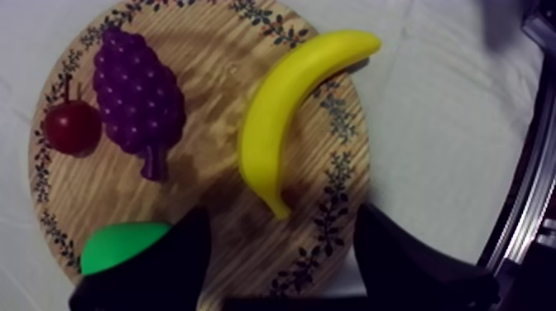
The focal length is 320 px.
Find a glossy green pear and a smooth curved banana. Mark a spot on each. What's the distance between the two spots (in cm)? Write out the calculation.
Glossy green pear: at (121, 246), depth ~ 21.2 cm
Smooth curved banana: at (281, 116), depth ~ 22.6 cm
Gap in the image plane ~ 15.3 cm
Depth gap = 22.6 - 21.2 = 1.4 cm
Straight-line distance = sqrt(gap in the image plane**2 + depth gap**2) = sqrt(15.3**2 + 1.4**2) = 15.4 cm
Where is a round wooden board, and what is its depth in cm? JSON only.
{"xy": [207, 178], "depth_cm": 26.2}
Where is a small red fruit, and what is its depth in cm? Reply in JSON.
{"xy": [70, 128], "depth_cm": 23.2}
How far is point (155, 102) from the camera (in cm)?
22.2
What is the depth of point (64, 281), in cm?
26.3
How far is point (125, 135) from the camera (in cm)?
21.5
